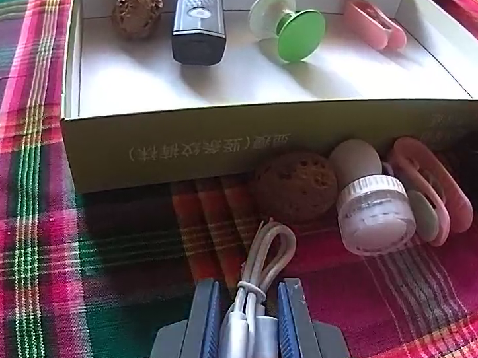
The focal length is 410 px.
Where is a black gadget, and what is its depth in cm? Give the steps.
Location: (198, 24)
Edge pixels: (172, 25), (225, 25)
Size in the image = 225 − 172 = 53 px
Real size ≈ 2.7 cm
Depth = focal length × real size / size in the image = 410 × 2.7 / 53 = 20.9 cm
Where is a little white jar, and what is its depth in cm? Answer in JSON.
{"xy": [369, 199], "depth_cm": 13.6}
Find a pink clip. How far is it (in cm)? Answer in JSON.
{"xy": [375, 24], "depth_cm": 24.3}
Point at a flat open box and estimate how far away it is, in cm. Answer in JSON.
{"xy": [276, 143], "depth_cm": 15.1}
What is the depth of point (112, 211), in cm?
14.5
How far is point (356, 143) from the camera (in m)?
0.15
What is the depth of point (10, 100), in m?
0.17
